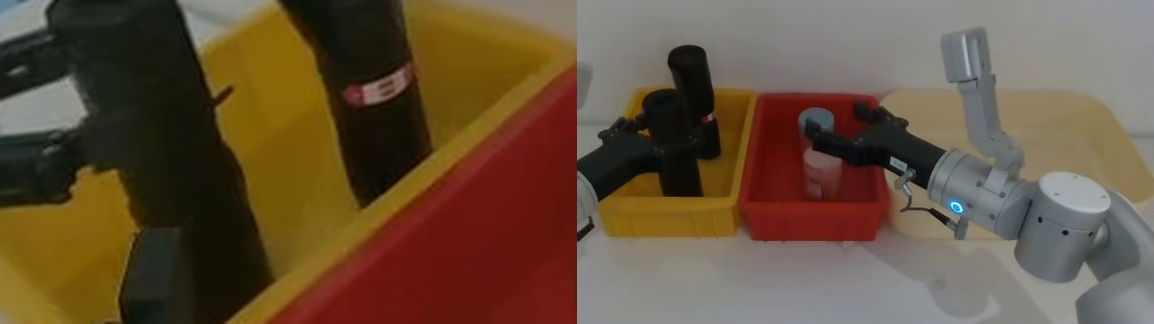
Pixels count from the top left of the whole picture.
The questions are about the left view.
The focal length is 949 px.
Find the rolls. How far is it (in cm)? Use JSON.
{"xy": [162, 125], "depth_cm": 34.6}
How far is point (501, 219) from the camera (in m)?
0.38
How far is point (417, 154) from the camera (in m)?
0.43
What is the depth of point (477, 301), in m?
0.38
